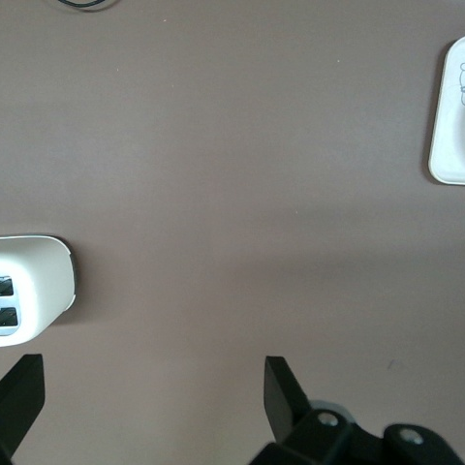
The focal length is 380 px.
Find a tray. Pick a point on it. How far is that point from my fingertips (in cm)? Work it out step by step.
Where the fingertips would meet: at (153, 378), depth ≈ 16.4 cm
Tray: at (452, 127), depth ≈ 58.2 cm
Forward = object depth − fingertip depth = 58.2 − 16.4 = 41.8 cm
Right of the fingertips ≈ 44.1 cm
Down from the fingertips ≈ -23.3 cm
Straight-line distance = √(forward² + right² + down²) = √(41.8² + 44.1² + (-23.3)²) = 65.1 cm
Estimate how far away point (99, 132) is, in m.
0.607
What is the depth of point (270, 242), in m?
0.622
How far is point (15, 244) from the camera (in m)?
0.561
